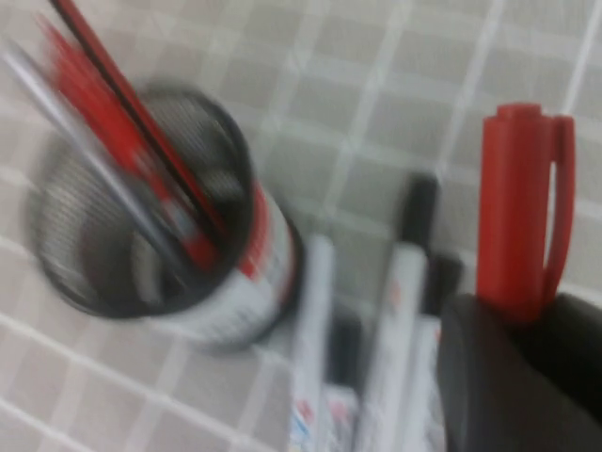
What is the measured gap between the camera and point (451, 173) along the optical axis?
0.980 feet

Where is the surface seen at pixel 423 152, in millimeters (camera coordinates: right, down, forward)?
(70, -43, 307)

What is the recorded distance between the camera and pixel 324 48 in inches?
13.55

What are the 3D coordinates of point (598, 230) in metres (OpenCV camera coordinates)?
(0.144, -0.001, 0.271)

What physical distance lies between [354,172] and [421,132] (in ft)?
0.140

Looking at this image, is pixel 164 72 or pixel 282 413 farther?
pixel 164 72

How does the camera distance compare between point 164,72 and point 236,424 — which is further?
point 164,72

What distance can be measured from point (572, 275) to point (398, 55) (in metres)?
0.154

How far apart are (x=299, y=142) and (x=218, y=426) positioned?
6.31 inches

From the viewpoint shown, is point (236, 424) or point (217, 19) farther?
point (217, 19)

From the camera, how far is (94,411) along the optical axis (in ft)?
1.001

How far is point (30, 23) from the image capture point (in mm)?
404

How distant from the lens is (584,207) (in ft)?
0.908

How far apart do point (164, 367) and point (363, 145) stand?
0.163 m

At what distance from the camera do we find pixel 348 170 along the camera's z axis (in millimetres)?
315

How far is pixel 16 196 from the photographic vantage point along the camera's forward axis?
0.365 metres

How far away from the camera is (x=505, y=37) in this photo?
0.316 meters

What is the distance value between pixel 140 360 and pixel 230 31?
0.209m

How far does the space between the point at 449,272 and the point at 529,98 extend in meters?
0.104

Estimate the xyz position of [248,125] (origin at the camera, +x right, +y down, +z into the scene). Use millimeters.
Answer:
(-27, -64, 340)

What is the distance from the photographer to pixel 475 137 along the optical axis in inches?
11.80
